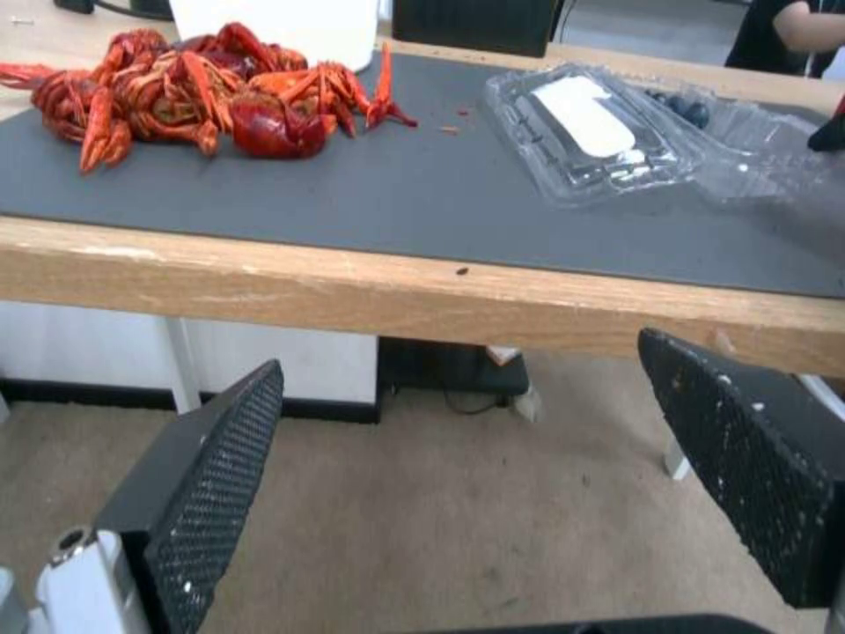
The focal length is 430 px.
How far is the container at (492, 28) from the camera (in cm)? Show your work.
Actual size ≈ 23.0 cm
Endpoints: (393, 28), (553, 28)
Apparent size = 553 − 393 = 160 px
Distance = focal length × actual size / apparent size = 430 × 23.0 / 160 = 61.8 cm
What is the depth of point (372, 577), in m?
0.878
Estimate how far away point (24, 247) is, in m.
0.180
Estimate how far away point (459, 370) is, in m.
1.239
